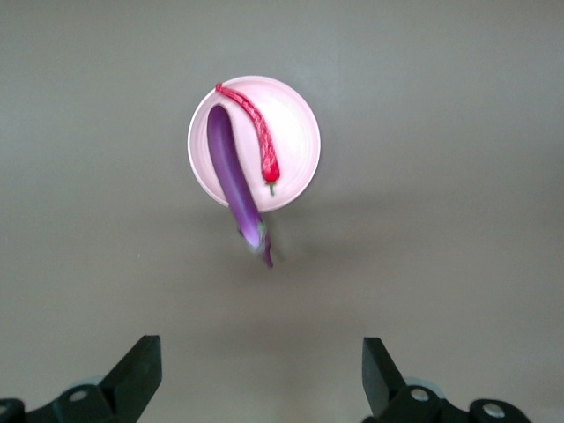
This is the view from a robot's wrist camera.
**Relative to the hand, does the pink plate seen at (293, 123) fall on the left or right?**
right

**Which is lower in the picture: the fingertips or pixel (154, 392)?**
Pixel (154, 392).

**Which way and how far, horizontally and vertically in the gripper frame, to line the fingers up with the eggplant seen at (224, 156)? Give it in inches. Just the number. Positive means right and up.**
(-3.0, 4.6)

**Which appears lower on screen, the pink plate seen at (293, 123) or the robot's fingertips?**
The robot's fingertips.

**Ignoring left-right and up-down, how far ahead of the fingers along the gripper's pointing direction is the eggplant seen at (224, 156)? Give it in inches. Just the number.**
12.8

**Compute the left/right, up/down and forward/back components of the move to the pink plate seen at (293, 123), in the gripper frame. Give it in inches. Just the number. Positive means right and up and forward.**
(0.9, 6.7, 14.6)

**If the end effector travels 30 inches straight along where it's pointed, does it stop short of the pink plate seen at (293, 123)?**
Nope.

